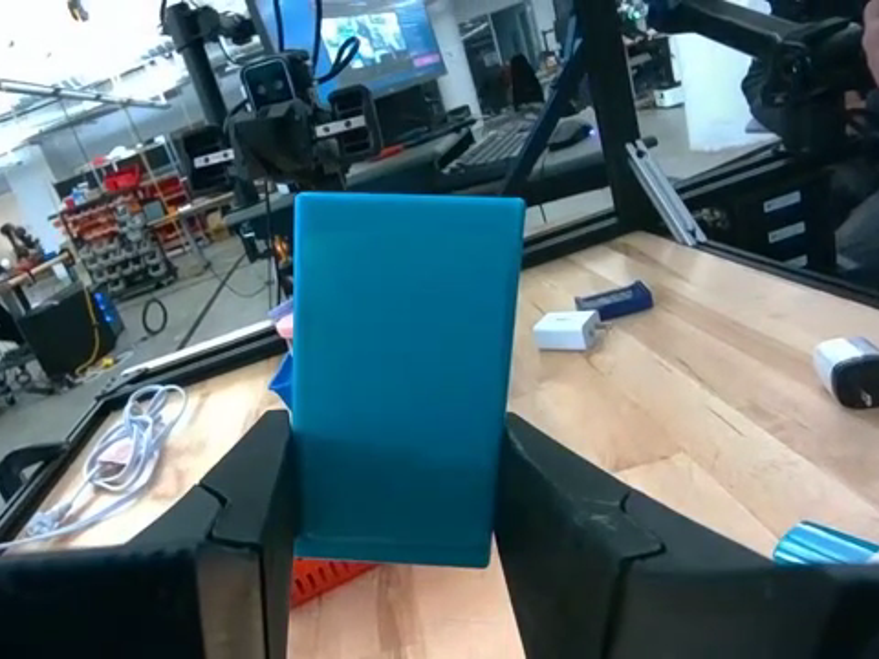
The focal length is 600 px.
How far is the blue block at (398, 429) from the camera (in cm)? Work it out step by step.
Real size ≈ 5.7 cm
Endpoints: (392, 560), (410, 197)
Apparent size = sqrt((410 - 392)^2 + (560 - 197)^2) = 363 px
Depth = focal length * real size / apparent size = 600 * 5.7 / 363 = 9.4 cm
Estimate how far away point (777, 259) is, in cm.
73.5
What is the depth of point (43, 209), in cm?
468.5
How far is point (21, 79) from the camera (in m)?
4.323
